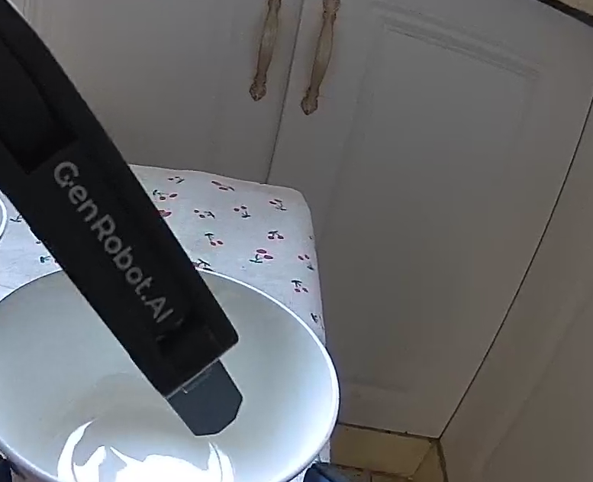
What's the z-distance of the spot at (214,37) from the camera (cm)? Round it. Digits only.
62
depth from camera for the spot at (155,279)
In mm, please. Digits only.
97
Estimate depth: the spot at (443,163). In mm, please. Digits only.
694
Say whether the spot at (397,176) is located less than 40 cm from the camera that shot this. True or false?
False.
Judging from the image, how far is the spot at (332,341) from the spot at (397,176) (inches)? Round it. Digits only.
10
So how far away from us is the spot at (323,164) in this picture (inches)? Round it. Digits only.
27
